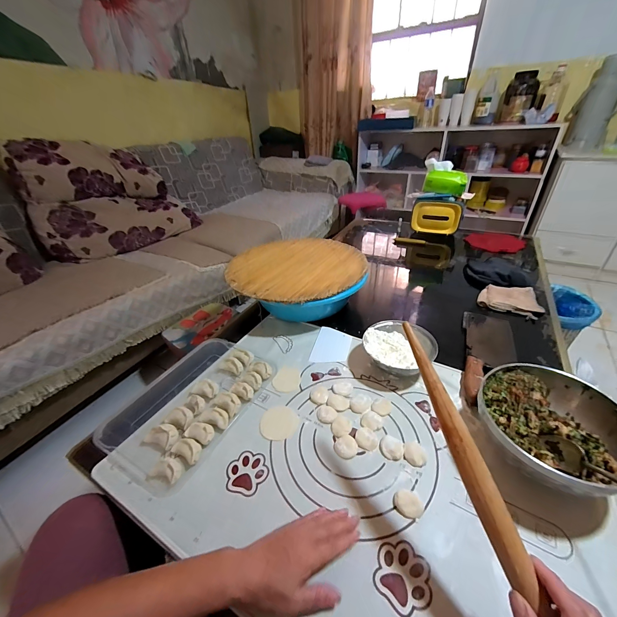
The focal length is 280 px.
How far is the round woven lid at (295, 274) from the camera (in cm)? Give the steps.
Opposite edges: (224, 277), (367, 264)
True span ≈ 42.4 cm
Apparent span = √((367 − 224)² + (277 − 264)²) = 144 px
Depth = focal length × true span / apparent span = 280 × 42.4 / 144 = 82.4 cm
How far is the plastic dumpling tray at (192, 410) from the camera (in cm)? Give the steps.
Opposite edges: (139, 477), (257, 358)
True span ≈ 34.6 cm
Apparent span = √((257 − 139)² + (477 − 358)²) = 168 px
Depth = focal length × true span / apparent span = 280 × 34.6 / 168 = 57.7 cm
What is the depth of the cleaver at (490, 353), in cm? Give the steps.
Opposite edges: (477, 313), (474, 407)
True span ≈ 21.0 cm
Apparent span = √((477 − 474)² + (407 − 313)²) = 94 px
Depth = focal length × true span / apparent span = 280 × 21.0 / 94 = 62.6 cm
